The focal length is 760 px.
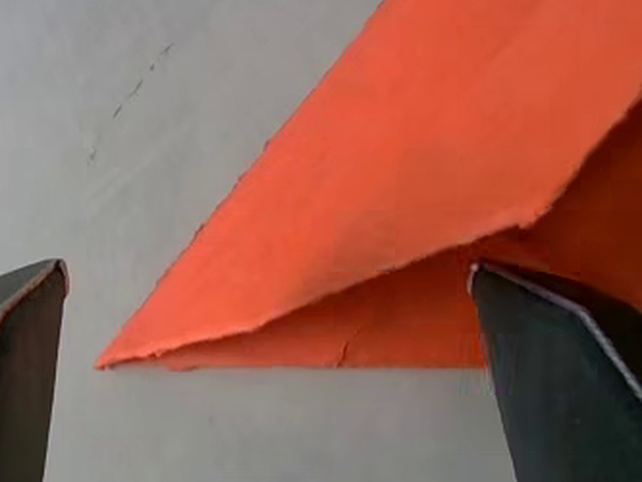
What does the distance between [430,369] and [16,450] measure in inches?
2.50

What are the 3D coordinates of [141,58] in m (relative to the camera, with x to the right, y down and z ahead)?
(-0.038, -0.039, 0.159)

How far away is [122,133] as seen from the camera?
6.20 inches

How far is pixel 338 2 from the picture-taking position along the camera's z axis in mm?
138

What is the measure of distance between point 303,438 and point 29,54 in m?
0.114

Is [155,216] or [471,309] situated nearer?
[471,309]

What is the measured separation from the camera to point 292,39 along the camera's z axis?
0.464ft

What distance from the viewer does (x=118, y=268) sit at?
0.151 meters

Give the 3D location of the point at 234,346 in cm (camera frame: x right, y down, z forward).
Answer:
(-1.5, 1.9, 13.4)

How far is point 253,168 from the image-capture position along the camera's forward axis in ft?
0.463

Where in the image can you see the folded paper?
(500,107)

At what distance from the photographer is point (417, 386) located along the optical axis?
11.6 centimetres

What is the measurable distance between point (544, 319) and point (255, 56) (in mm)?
83

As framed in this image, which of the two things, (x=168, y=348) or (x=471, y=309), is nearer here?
(x=471, y=309)

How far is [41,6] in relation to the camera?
0.580 feet

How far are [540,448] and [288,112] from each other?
0.077 metres

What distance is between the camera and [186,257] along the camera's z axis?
0.145 meters
